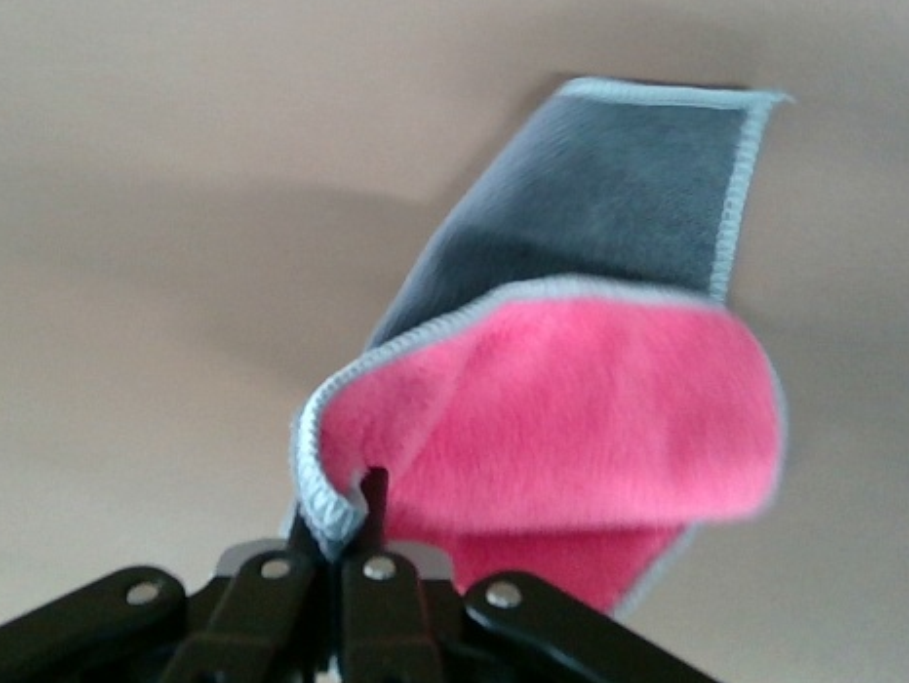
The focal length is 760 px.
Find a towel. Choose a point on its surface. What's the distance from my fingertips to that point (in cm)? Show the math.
Where the fingertips would meet: pixel (351, 512), depth ≈ 16.4 cm
Towel: pixel (562, 399), depth ≈ 23.6 cm
Ahead = object depth - fingertip depth = 23.6 - 16.4 = 7.2 cm
Right of the fingertips ≈ 6.1 cm
Down from the fingertips ≈ -0.9 cm
Distance = sqrt(ahead^2 + right^2 + down^2) = sqrt(7.2^2 + 6.1^2 + (-0.9)^2) = 9.5 cm
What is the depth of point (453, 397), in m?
0.219
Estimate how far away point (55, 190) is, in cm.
28.5
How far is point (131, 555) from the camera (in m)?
0.358
